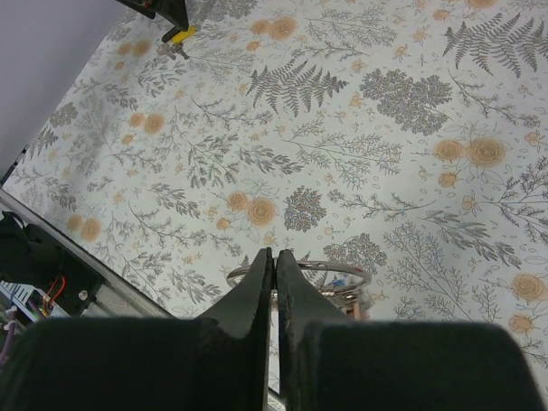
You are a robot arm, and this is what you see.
* **the spot at (93,44) z-depth:** 73.8 cm.
* **measured depth of the spot at (513,274):** 37.0 cm.
* **farther object (the spot at (430,396) | the spot at (172,7)):** The spot at (172,7).
* **the spot at (515,263) observed depth:** 37.2 cm.
* **the spot at (162,326) distance from viewpoint:** 3.4 cm.
* **viewer distance to the spot at (74,135):** 65.4 cm.
* **Euclidean distance the spot at (74,135) to the spot at (515,263):** 71.4 cm.
